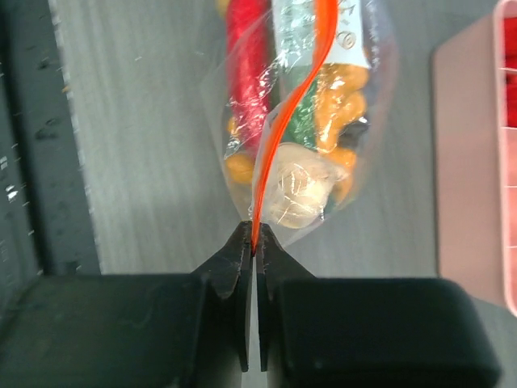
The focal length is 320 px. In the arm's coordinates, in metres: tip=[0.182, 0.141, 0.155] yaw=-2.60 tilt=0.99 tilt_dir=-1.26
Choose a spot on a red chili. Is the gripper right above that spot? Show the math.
Red chili: pixel (246, 27)
Going straight down, the gripper lands at: (204, 225)
Offset right in the image ≈ 0.005 m
Offset up in the image ≈ 0.123 m
Image right, in the arm's axes = (cos(yaw), sin(yaw)) = (cos(-2.60), sin(-2.60)) = (-0.857, -0.516)
Image up, in the arm's axes = (-sin(yaw), cos(yaw)) = (0.516, -0.857)
Move = offset right · image right + offset up · image up = 0.005 · (-0.857, -0.516) + 0.123 · (0.516, -0.857) = (0.059, -0.108) m
New position = tip + move = (0.182, 0.141) + (0.059, -0.108) = (0.241, 0.033) m
Length of the move = √(0.059² + (-0.108)²) = 0.123 m
Lined up (within 0.02 m)? 0.123 ≥ 0.02, so no
